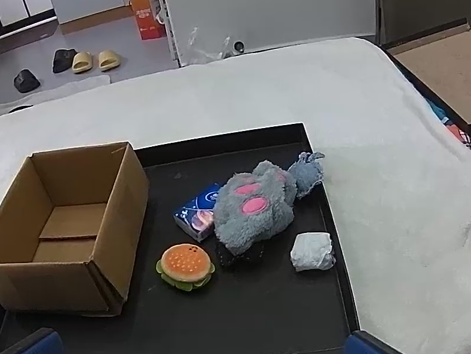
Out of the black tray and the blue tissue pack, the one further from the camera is the blue tissue pack.
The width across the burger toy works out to 6.2 centimetres.
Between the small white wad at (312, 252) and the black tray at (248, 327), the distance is 10.6 centimetres.
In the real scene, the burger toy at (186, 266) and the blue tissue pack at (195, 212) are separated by 9.3 centimetres, point to point.
